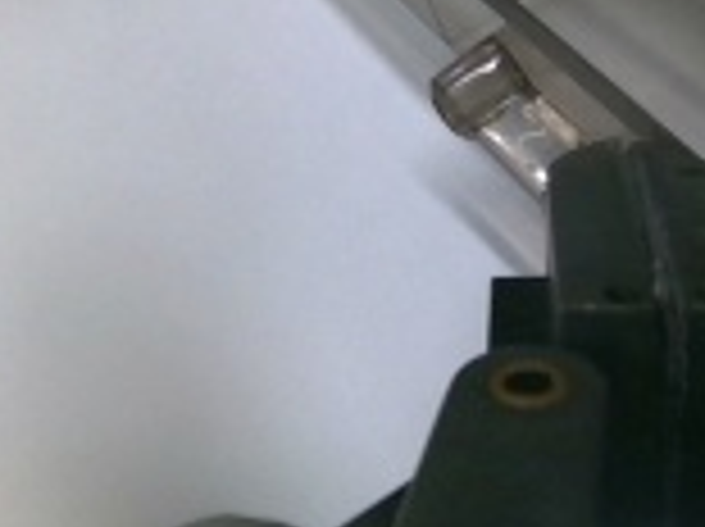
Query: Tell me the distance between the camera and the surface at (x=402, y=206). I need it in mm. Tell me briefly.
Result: 149 millimeters, roughly.
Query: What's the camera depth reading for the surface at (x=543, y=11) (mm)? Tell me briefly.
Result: Somewhere near 157 millimeters.
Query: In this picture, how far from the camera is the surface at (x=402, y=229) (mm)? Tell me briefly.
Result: It's roughly 147 millimeters from the lens.
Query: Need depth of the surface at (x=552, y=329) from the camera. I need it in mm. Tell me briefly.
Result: About 79 millimeters.
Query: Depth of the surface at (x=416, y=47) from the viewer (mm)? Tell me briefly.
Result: Roughly 164 millimeters.
